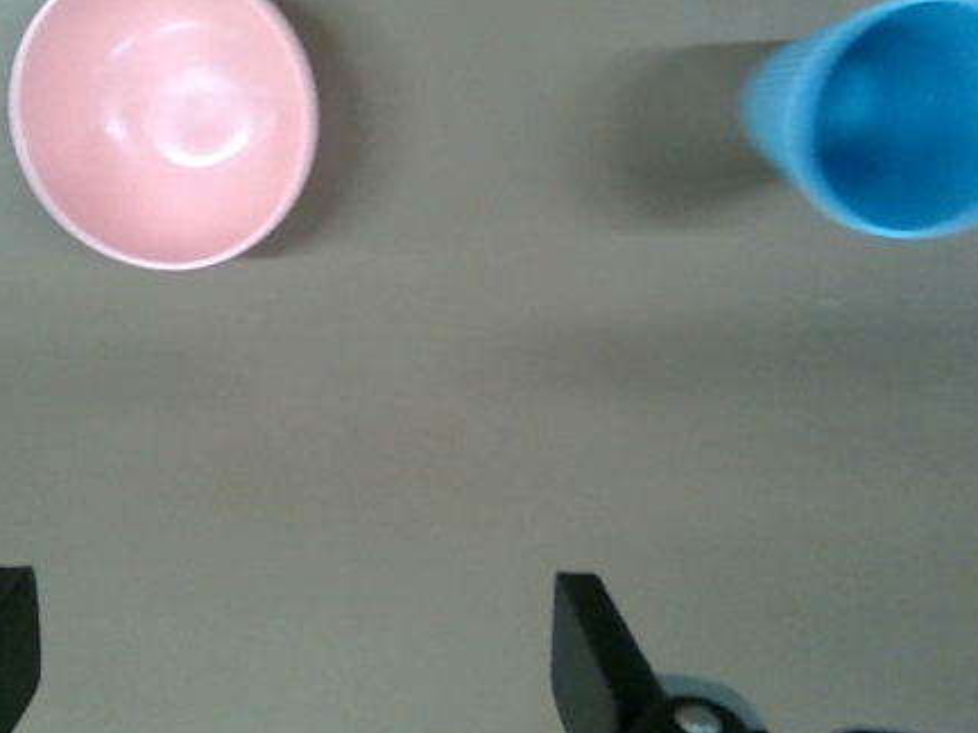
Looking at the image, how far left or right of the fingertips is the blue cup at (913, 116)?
244mm to the right.
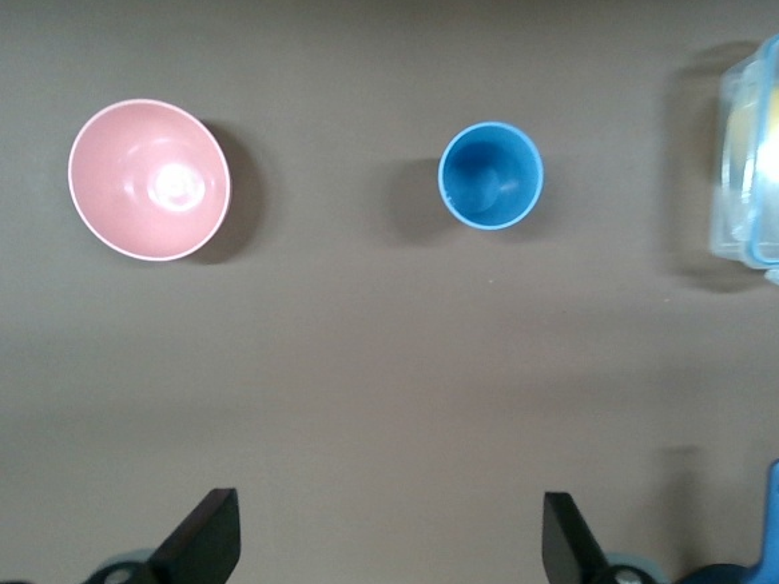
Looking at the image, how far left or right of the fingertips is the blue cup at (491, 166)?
73mm to the right.
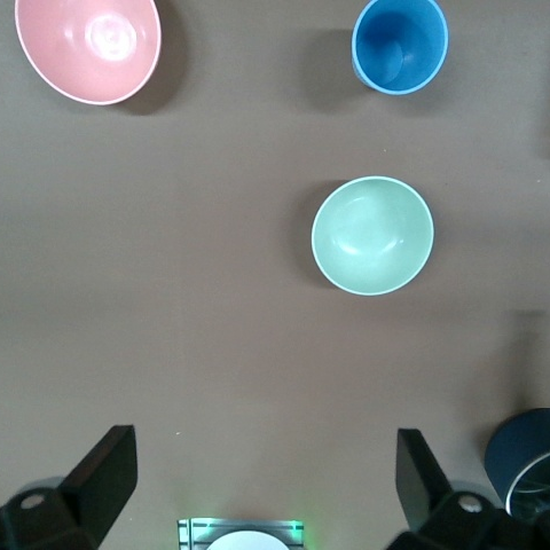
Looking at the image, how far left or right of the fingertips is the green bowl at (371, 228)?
102mm to the right.
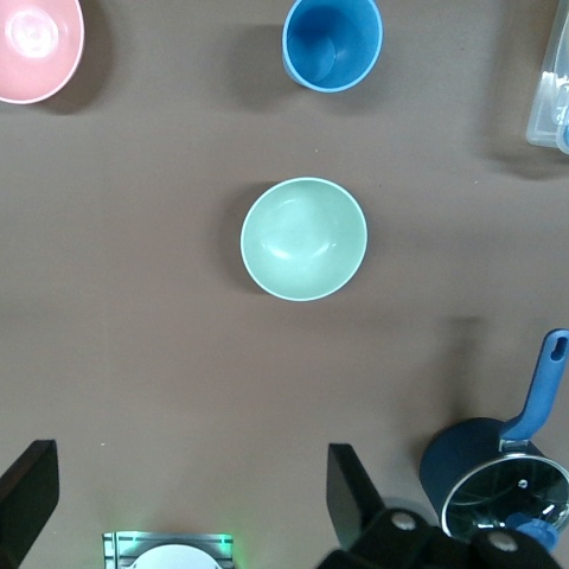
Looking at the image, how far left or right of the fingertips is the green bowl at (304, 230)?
104mm to the right.
